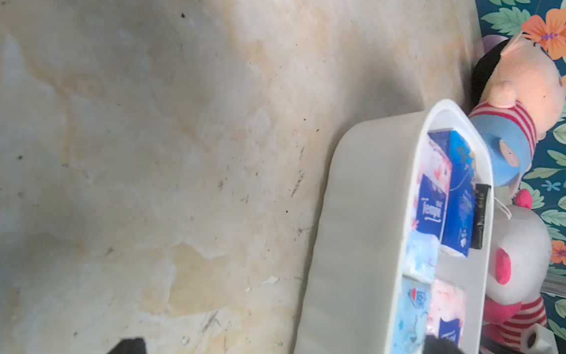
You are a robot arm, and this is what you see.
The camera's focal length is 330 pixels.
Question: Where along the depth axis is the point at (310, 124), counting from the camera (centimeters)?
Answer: 20.5 cm from the camera.

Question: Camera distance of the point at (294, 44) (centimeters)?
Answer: Depth: 19.2 cm.

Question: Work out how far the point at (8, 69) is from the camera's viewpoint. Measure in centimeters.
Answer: The point at (8, 69) sits about 10.5 cm away.

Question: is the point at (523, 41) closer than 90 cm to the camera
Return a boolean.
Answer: True

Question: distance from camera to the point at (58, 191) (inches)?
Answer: That's 4.6 in.

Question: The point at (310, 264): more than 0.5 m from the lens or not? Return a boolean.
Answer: False

